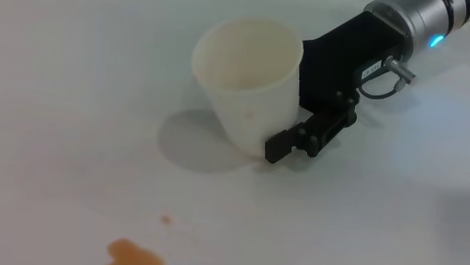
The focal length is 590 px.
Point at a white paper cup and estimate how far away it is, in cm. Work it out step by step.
Position in the image: (246, 59)
Edges: (228, 21), (286, 128)
Span in pixels = √((286 − 228)² + (128 − 21)²) = 122 px
Actual span ≈ 8.4 cm
Depth = focal length × actual span / span in pixels = 590 × 8.4 / 122 = 40.6 cm
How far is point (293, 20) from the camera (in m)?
0.626
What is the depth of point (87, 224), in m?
0.352
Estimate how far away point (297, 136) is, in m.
0.408
